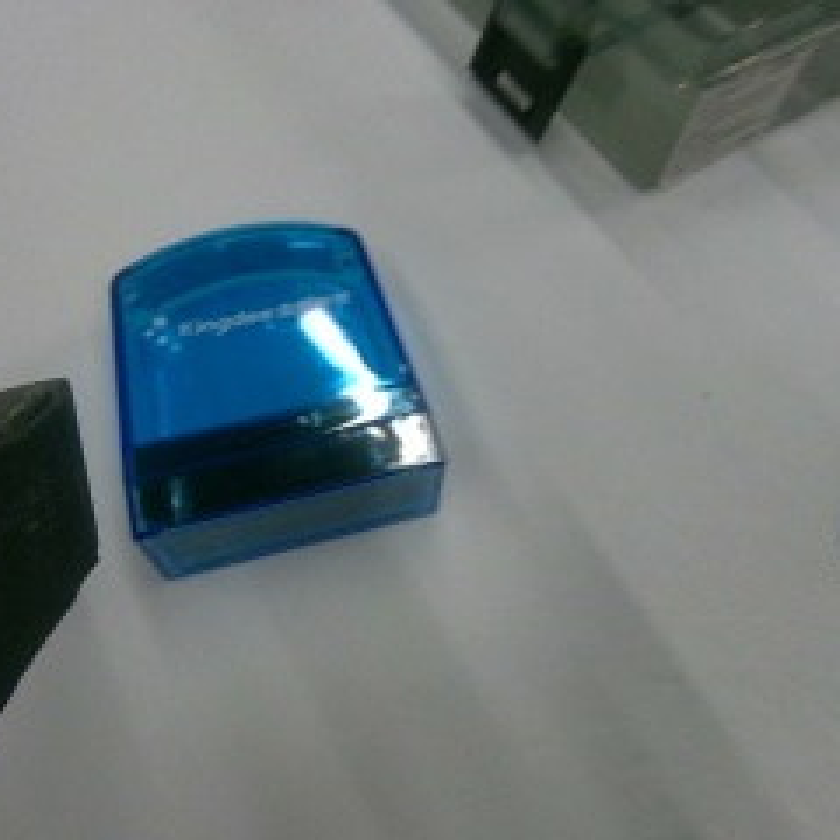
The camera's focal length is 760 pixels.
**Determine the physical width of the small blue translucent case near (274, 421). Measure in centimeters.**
roughly 4.8 centimeters

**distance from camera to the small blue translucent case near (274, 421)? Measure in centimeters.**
roughly 12.4 centimeters

